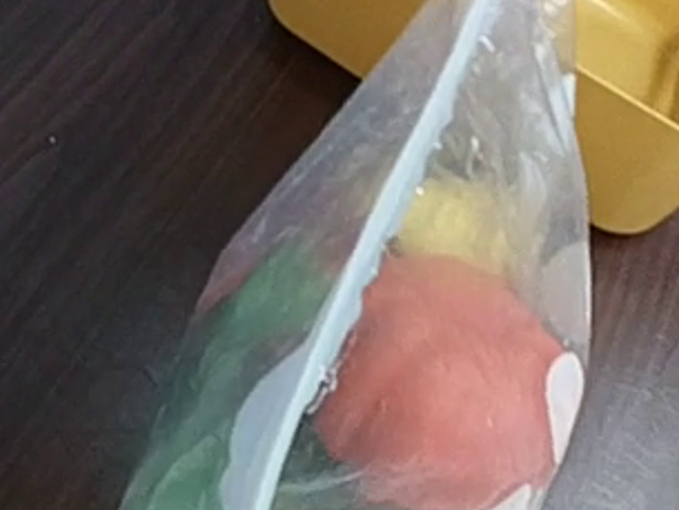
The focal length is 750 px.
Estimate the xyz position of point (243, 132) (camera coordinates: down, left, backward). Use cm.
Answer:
(-6.9, 5.4, -41.6)

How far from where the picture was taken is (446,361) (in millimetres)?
169

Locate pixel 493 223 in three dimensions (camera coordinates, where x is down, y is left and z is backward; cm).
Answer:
(-0.7, -3.5, -17.0)

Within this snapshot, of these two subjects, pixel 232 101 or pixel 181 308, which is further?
pixel 232 101

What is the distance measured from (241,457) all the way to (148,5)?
0.418 meters

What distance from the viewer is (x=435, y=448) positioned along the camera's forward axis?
0.546ft

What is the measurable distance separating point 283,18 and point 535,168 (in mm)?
291

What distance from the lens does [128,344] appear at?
14.04 inches

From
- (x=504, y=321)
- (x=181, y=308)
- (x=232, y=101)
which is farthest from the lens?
(x=232, y=101)

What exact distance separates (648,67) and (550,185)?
350 mm

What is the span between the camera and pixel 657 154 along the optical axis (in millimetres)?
323

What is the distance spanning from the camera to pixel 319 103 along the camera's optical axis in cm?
43.0

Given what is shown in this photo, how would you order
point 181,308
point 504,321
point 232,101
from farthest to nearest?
point 232,101 > point 181,308 > point 504,321

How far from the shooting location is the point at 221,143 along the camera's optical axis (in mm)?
411

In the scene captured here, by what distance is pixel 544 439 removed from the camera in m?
0.182

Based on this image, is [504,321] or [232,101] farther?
[232,101]

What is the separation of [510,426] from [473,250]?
4.4 centimetres

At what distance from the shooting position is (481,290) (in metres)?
0.173

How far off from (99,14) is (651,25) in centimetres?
37.7

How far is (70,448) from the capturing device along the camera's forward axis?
330mm

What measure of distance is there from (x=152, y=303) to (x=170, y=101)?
12.6 cm

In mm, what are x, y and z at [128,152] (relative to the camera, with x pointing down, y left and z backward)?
(-57, 118, -403)

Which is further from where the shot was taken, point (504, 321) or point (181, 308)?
point (181, 308)
